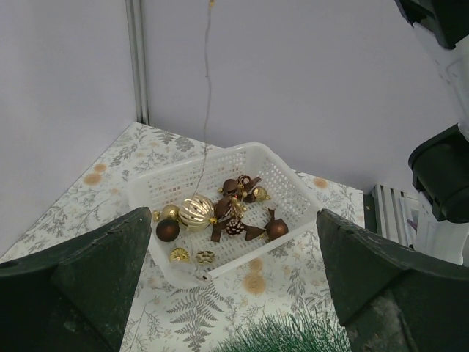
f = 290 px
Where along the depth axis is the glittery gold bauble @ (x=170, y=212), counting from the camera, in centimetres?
I'd estimate 60.8 cm.
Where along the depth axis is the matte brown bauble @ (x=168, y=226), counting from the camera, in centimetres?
I'd estimate 57.4 cm.
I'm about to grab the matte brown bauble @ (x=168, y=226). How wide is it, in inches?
It measures about 1.8 in.
